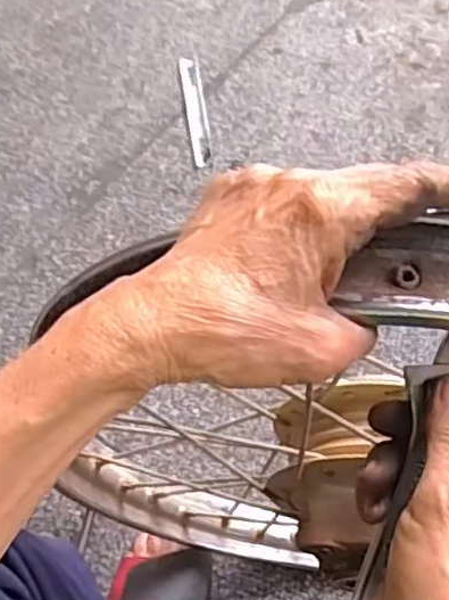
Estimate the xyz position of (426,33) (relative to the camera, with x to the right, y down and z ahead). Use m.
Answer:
(0.275, -0.347, 1.003)

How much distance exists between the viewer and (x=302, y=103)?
38.14 inches

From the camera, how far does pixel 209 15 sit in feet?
3.46

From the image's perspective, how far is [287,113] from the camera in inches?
37.85

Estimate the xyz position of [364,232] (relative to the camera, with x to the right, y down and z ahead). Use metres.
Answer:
(0.051, -0.023, 0.262)

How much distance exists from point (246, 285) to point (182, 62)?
2.676ft

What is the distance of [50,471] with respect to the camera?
0.26 meters

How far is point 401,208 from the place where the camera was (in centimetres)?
26.7

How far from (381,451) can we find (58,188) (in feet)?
2.35

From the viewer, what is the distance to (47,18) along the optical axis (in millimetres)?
1075

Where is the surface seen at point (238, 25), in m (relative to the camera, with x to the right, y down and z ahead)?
(0.028, -0.351, 1.041)

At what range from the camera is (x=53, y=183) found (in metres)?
0.94

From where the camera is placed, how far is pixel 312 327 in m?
0.26

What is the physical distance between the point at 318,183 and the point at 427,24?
0.85 m

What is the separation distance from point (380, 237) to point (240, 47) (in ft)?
2.55

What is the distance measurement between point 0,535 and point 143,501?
356 millimetres

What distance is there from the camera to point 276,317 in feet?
0.83
